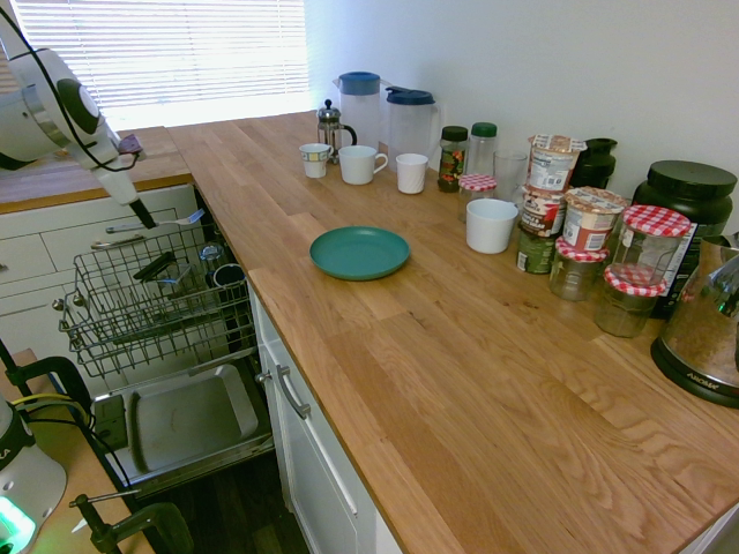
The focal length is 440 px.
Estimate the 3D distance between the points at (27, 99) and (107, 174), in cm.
15.7
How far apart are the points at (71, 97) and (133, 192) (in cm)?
18.3
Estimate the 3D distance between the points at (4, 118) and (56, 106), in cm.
7.3
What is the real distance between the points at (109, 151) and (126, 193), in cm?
7.6
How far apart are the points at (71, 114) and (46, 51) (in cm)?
13.4
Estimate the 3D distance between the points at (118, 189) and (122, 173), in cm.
3.1
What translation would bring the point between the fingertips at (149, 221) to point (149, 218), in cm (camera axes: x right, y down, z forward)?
0.7, -0.3, -1.4
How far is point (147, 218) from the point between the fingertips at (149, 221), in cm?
1.7
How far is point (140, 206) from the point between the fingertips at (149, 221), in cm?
5.0
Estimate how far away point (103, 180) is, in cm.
78.5
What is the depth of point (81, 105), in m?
0.692
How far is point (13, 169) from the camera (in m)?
0.708
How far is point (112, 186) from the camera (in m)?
0.795
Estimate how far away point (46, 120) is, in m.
0.671
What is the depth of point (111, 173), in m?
0.787
